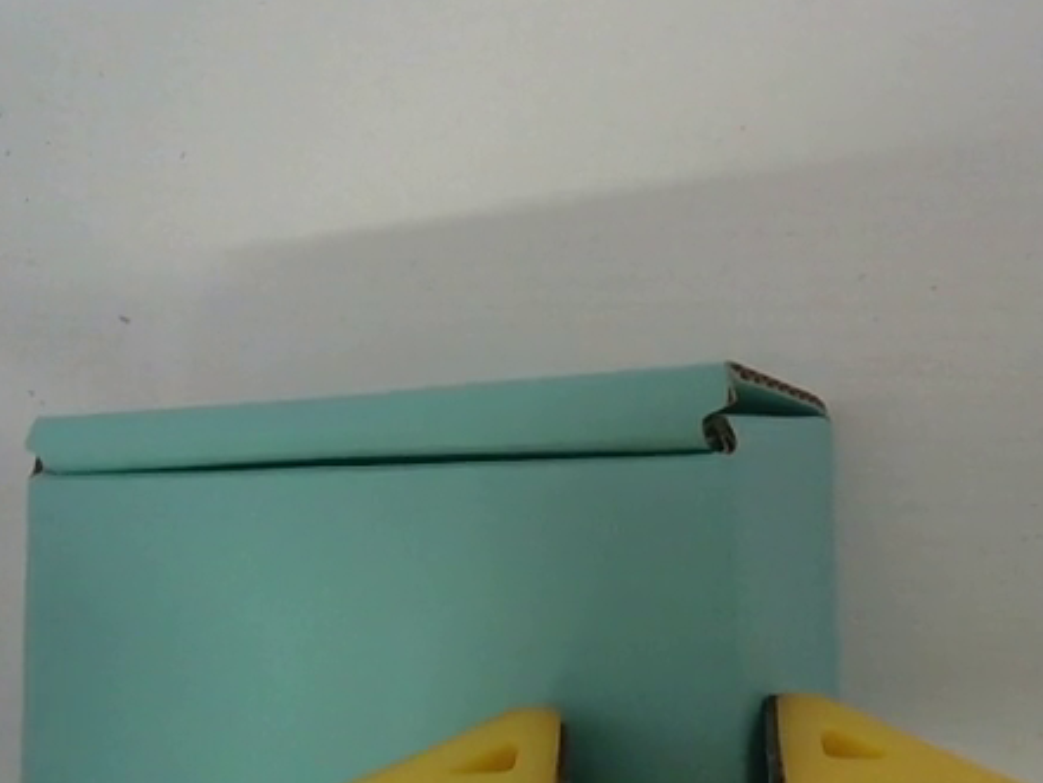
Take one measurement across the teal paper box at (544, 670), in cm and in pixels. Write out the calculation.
Actual size ≈ 10.2 cm
Opposite edges: (27, 670), (836, 670)
Size in pixels = 836 − 27 = 809 px
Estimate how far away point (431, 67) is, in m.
0.148
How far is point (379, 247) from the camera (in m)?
0.150
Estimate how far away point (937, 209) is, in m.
0.116
